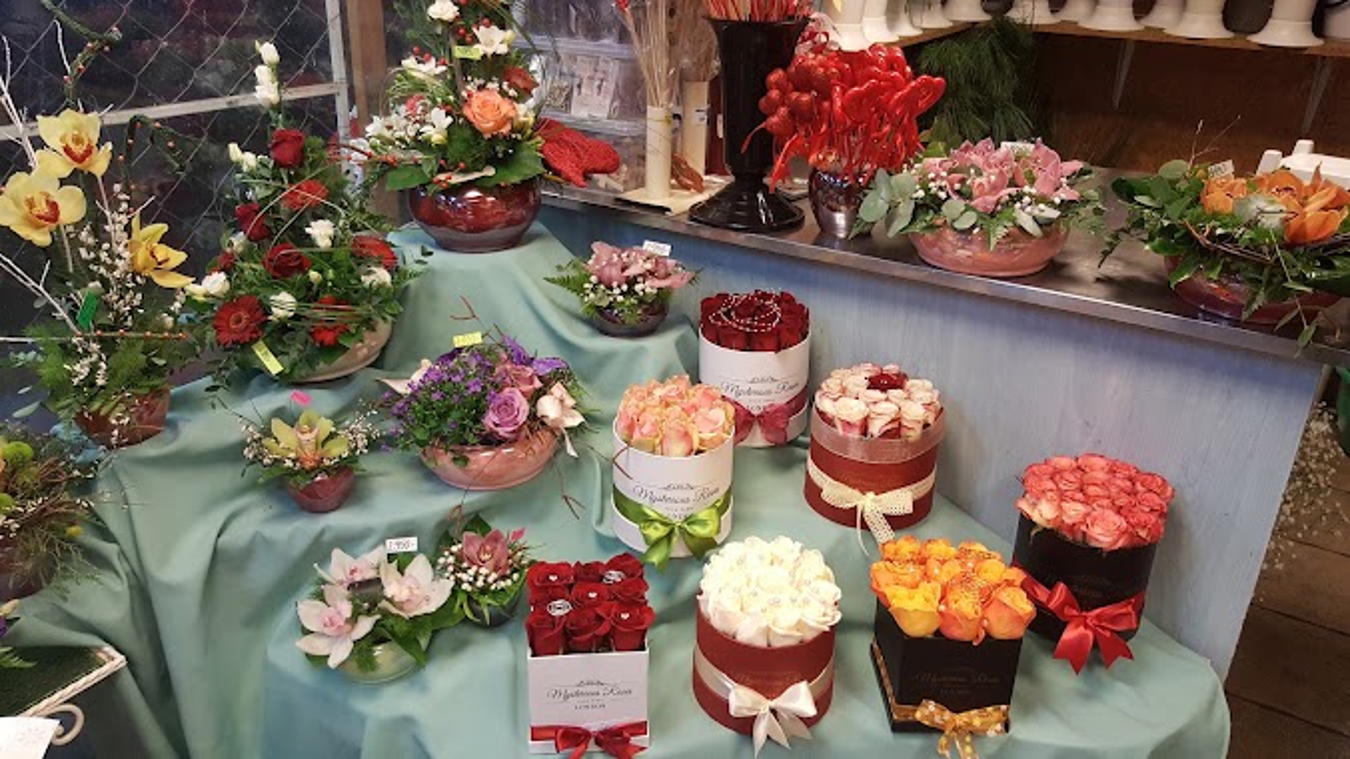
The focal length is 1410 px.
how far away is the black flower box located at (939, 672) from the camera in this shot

I'd say 160.3 centimeters.

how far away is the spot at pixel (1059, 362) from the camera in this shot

I'd say 185.4 centimeters.

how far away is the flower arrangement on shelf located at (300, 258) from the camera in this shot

I'd say 182.7 centimeters.

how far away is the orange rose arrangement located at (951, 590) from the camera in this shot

I'd say 160.4 centimeters.

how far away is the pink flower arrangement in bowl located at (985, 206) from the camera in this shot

I'd say 179.8 centimeters.

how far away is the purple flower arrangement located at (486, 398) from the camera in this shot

I'd say 179.7 centimeters.

